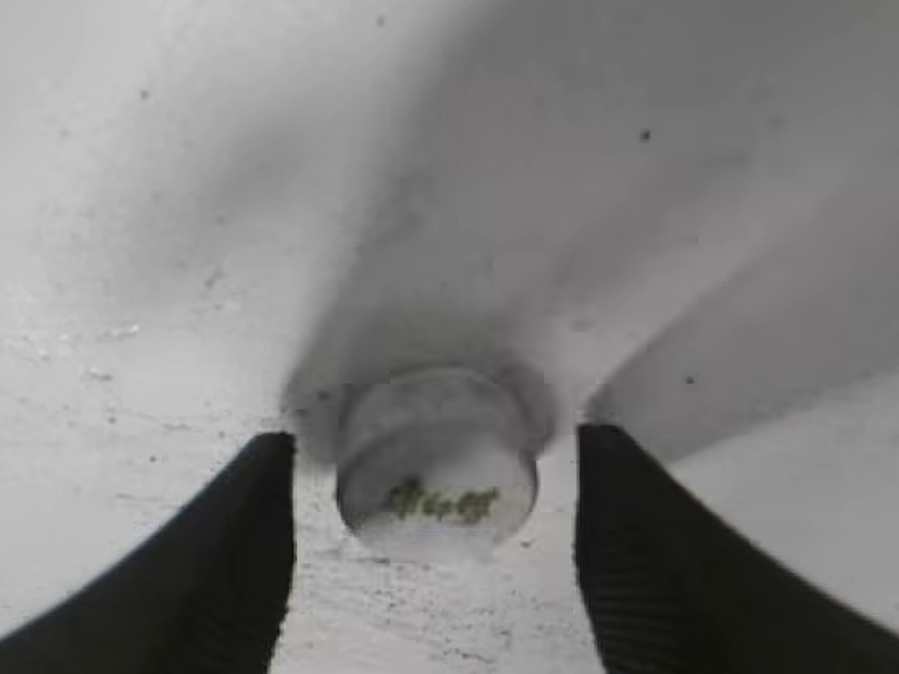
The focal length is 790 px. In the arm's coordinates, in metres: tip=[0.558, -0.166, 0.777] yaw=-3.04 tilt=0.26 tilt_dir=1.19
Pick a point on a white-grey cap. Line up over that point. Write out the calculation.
White-grey cap: at (437, 483)
Spot straight below the gripper: (437, 493)
Error right in the picture ~ 0.002 m
Error up in the picture ~ 0.015 m
Picture right, in the arm's axes = (cos(yaw), sin(yaw)) = (cos(-3.04), sin(-3.04)) = (-0.995, -0.101)
Picture up, in the arm's axes = (-sin(yaw), cos(yaw)) = (0.101, -0.995)
Move = error right * picture right + error up * picture up = 0.002 * (-0.995, -0.101) + 0.015 * (0.101, -0.995) = (0.000, -0.015) m
New position = tip + move = (0.558, -0.166) + (0.000, -0.015) = (0.558, -0.181) m
Distance to move = sqrt(0.000**2 + (-0.015)**2) = 0.015 m
Already lined up (within 0.02 m)? 0.015 < 0.02, so yes
